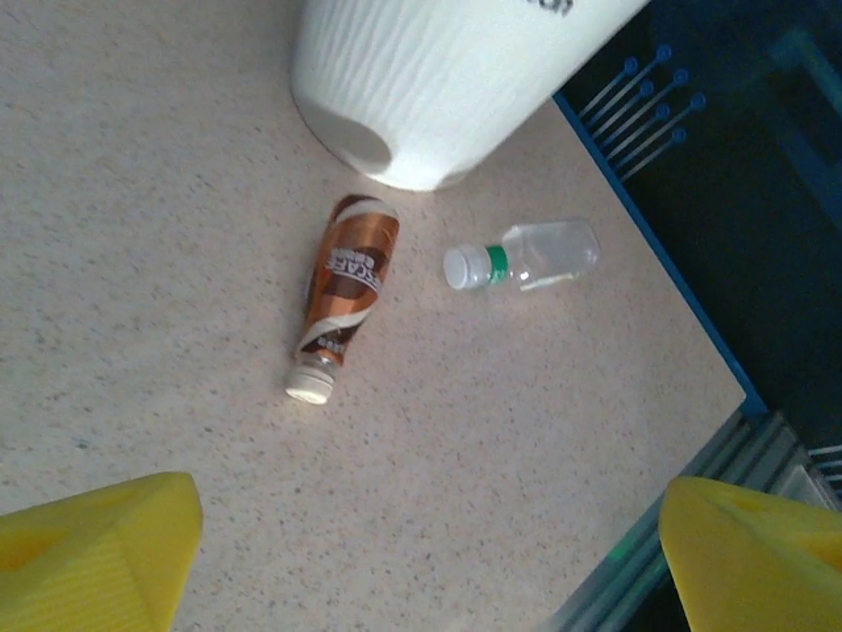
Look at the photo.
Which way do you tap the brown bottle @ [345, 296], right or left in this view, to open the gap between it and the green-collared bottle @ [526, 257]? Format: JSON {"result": "left"}
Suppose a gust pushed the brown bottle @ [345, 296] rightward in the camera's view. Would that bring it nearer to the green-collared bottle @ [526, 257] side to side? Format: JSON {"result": "yes"}
